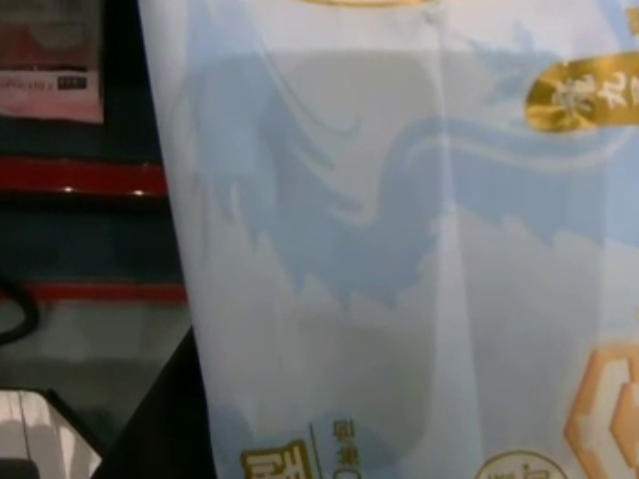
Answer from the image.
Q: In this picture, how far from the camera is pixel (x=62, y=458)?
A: 85.5 cm
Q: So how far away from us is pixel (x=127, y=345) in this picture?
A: 109.7 cm
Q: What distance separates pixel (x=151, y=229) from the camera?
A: 107.1 cm
